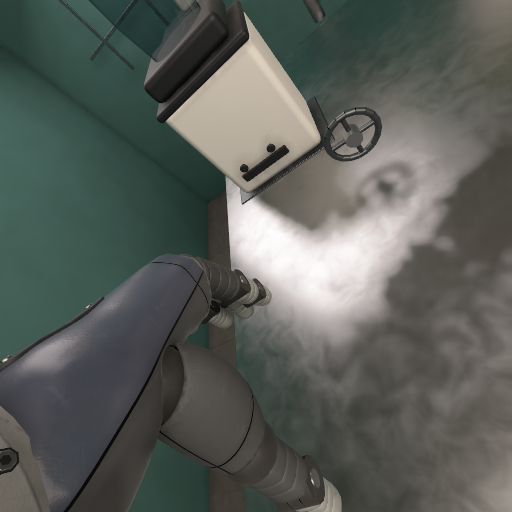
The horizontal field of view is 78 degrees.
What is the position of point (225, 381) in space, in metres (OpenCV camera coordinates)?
(-0.009, 0.039, 0.098)

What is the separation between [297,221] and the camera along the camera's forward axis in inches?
34.39

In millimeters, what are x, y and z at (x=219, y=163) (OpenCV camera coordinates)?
(-110, -279, 958)

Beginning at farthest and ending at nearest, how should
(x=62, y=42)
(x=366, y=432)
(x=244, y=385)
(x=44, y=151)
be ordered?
1. (x=62, y=42)
2. (x=44, y=151)
3. (x=366, y=432)
4. (x=244, y=385)

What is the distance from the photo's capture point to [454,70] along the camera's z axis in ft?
2.50

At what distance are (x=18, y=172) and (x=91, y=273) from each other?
25.29 inches

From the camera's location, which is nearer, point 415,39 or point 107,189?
point 415,39

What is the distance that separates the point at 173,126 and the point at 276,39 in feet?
5.49

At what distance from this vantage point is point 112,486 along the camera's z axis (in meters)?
0.07

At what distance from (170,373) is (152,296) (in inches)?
1.03

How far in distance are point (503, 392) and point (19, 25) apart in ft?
9.10

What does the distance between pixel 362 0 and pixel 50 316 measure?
184.7 centimetres

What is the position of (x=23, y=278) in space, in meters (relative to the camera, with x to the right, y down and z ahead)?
(-1.059, 0.102, 1.449)

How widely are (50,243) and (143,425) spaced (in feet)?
6.13

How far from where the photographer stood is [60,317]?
1.50 m

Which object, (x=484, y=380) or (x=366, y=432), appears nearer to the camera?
(x=484, y=380)

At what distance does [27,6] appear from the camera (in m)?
1.84

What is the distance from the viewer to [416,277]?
598 millimetres

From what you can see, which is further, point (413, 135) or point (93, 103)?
point (93, 103)

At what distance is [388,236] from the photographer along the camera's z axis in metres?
0.68

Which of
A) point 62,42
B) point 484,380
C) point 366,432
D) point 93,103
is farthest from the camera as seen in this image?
point 93,103

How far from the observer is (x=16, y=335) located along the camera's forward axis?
1323 mm

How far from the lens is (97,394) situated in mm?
70
